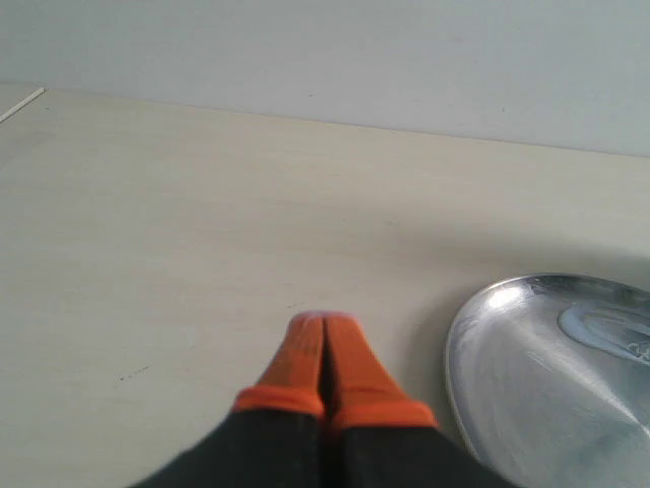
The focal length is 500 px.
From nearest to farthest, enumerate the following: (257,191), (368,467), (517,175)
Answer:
(368,467)
(257,191)
(517,175)

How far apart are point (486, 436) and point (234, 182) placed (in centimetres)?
33.4

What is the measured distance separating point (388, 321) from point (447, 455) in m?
0.314

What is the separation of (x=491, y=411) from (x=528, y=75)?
1.476ft

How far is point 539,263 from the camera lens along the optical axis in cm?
45.6

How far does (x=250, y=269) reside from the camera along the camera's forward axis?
407 mm

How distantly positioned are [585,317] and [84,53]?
2.057 feet

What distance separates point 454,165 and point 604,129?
0.722 ft

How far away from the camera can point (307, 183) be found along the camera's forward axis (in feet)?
1.742

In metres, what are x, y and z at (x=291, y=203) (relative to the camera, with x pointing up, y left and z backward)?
(0.017, 0.031, -0.496)

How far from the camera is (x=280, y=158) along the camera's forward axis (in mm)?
572

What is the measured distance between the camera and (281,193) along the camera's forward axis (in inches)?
20.10

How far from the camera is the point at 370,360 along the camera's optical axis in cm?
9.5

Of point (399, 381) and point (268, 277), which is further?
point (268, 277)

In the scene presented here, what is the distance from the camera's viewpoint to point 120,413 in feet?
0.962

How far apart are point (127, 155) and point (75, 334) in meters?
0.257

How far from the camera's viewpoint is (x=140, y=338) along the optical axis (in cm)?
34.0

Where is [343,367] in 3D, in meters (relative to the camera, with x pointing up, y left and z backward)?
(-0.027, -0.004, -0.092)

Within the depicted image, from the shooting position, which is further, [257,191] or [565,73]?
[565,73]

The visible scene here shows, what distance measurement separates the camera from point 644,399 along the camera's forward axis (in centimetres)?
33.9

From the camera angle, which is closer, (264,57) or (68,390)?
(68,390)

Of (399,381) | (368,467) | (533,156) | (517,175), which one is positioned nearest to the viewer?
(368,467)

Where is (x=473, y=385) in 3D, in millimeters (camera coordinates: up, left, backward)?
(-107, -98, -329)
